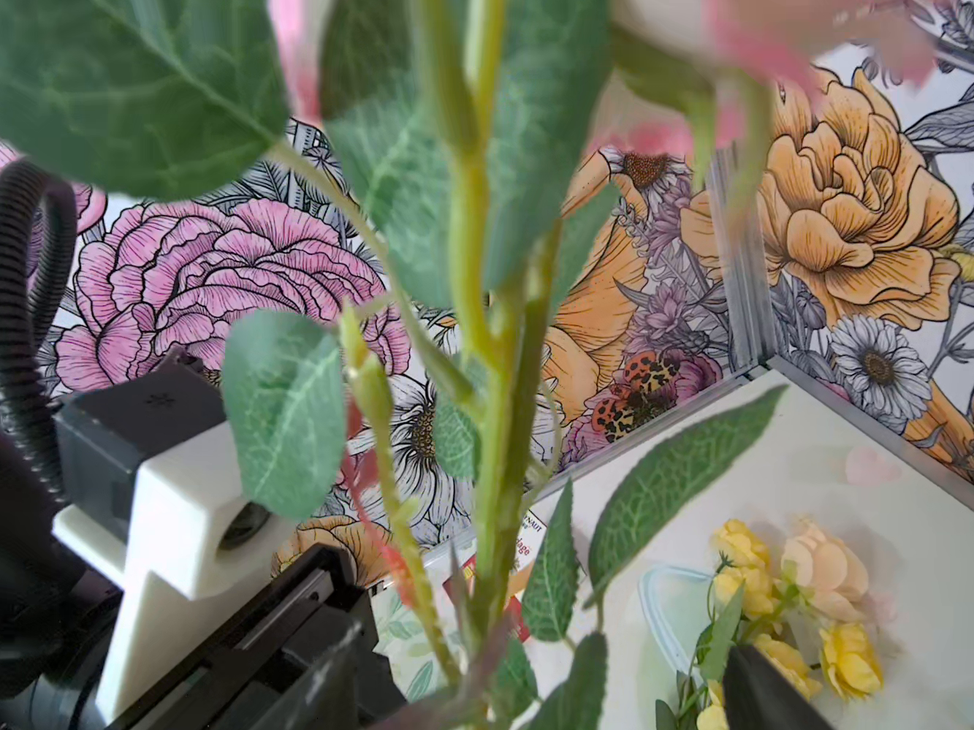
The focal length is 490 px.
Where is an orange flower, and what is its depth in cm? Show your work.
Location: (856, 214)
Opposite edges: (854, 314), (865, 76)
Size in the image = √((865 - 854)² + (314 - 76)²) = 238 px
Real size ≈ 20.6 cm
Depth = focal length · real size / size in the image = 490 · 20.6 / 238 = 42.4 cm
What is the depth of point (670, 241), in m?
0.60
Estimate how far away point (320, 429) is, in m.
0.09
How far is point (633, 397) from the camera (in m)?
0.70
